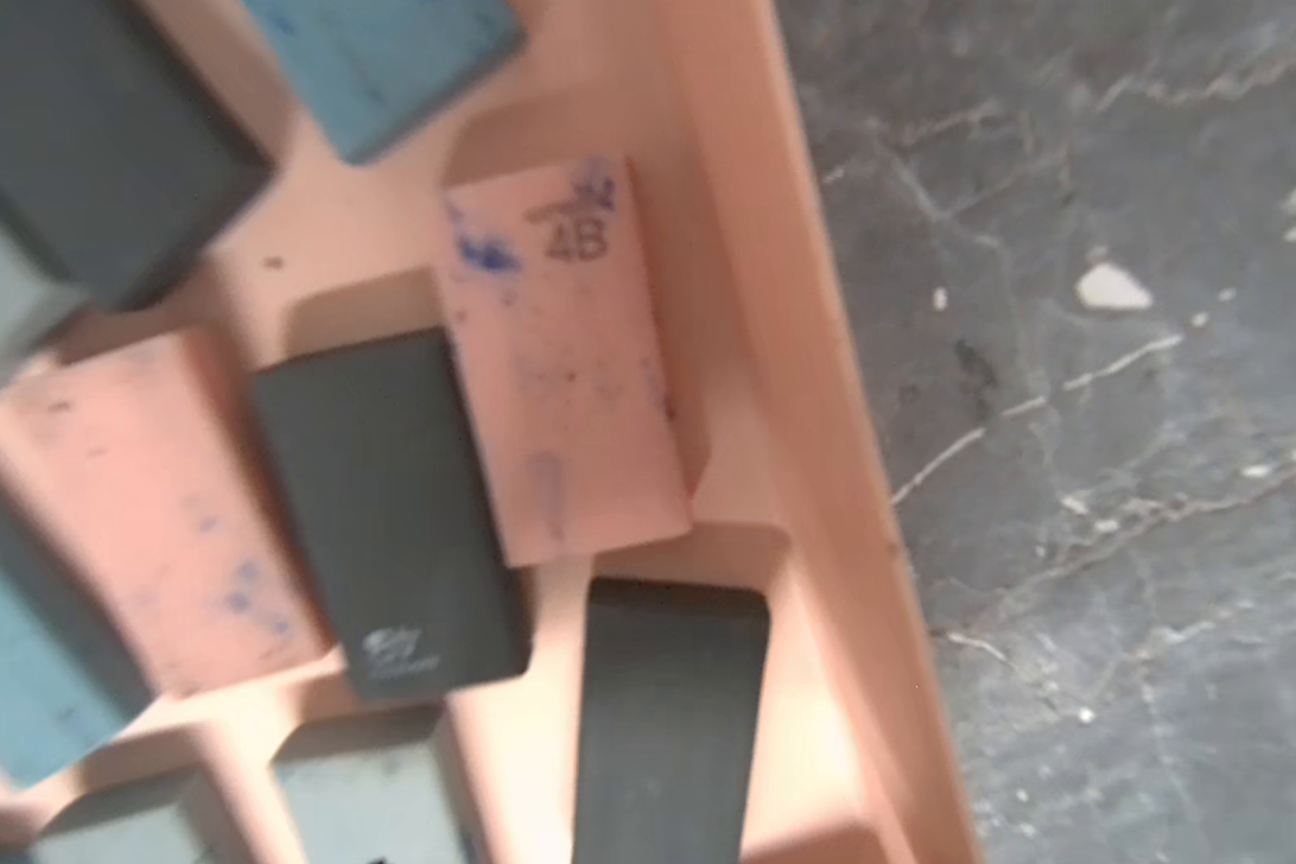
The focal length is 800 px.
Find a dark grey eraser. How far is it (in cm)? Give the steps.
Location: (662, 750)
Endpoints: (579, 742), (754, 753)
Size in the image = √((754 − 579)² + (753 − 742)²) = 175 px
Real size ≈ 2.6 cm
Distance from the camera = focal length × real size / size in the image = 800 × 2.6 / 175 = 11.9 cm
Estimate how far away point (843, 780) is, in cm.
12.4
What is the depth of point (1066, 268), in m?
0.102
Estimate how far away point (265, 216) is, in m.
0.104
